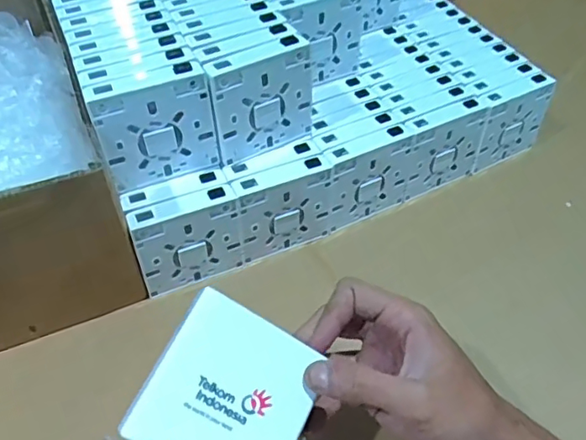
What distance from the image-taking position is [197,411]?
28.2cm

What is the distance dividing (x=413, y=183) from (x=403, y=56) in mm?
142

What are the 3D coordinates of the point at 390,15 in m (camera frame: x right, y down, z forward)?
(0.109, -0.227, 0.612)

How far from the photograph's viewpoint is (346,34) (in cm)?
52.2

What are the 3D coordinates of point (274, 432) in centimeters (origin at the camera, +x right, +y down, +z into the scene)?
(-1.0, 11.3, 29.4)

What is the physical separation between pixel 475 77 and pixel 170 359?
42.1 cm

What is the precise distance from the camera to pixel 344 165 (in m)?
0.47

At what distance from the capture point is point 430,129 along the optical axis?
0.50 metres

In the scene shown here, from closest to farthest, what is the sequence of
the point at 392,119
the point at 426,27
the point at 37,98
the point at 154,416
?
the point at 154,416 → the point at 37,98 → the point at 392,119 → the point at 426,27

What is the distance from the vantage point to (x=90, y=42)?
0.43 meters

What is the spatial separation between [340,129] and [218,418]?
0.29 meters

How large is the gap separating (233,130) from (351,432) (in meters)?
0.24

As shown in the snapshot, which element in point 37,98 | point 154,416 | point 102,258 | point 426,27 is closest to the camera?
point 154,416

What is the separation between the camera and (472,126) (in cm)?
52.5

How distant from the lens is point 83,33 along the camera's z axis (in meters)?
0.44

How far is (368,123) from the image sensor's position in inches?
19.89

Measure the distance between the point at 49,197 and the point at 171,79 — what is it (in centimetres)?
11.8

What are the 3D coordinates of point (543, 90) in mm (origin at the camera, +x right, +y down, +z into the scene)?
(247, -128, 542)

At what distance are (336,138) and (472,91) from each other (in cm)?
15.3

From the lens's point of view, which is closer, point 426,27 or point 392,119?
point 392,119

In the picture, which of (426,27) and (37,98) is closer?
(37,98)

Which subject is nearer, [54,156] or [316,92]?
[54,156]

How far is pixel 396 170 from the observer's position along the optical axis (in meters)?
0.52
